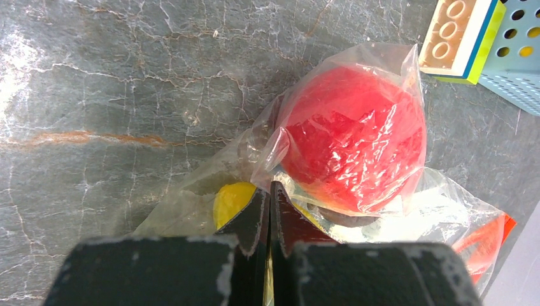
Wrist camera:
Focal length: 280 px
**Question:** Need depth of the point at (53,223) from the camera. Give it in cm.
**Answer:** 13.1 cm.

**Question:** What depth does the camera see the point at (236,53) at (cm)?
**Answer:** 15.2 cm.

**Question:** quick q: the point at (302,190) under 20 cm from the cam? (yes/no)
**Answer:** Yes.

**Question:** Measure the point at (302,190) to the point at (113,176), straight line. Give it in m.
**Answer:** 0.095 m.

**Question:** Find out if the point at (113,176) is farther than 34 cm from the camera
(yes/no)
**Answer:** No.

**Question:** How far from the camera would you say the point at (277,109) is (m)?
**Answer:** 0.173 m.

